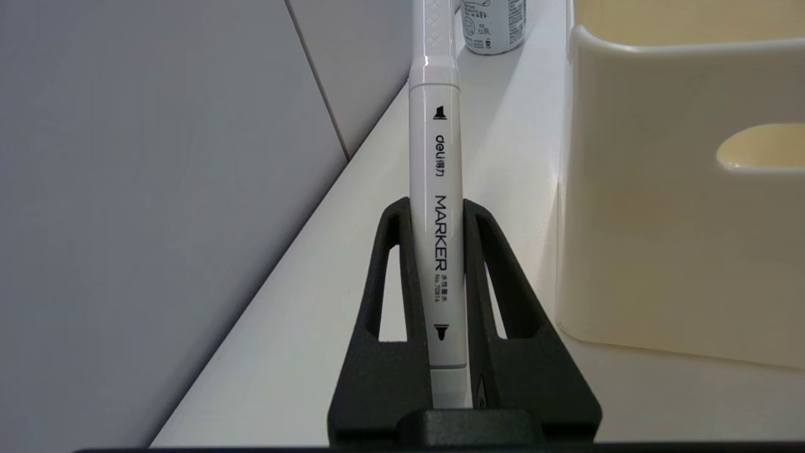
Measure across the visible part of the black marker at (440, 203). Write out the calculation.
True size ~ 1.5 cm
Edge pixels: (410, 205), (463, 203)
Size in pixels = sqrt((463 - 410)**2 + (205 - 203)**2) = 53 px
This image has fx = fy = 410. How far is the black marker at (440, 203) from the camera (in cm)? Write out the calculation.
Depth = focal length * true size / size in pixels = 410 * 1.5 / 53 = 11.6 cm
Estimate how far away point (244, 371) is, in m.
0.195
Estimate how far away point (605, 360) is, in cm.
16.1
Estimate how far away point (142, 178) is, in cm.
16.1
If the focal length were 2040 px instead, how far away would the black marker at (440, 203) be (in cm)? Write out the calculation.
Depth = focal length * true size / size in pixels = 2040 * 1.5 / 53 = 57.7 cm
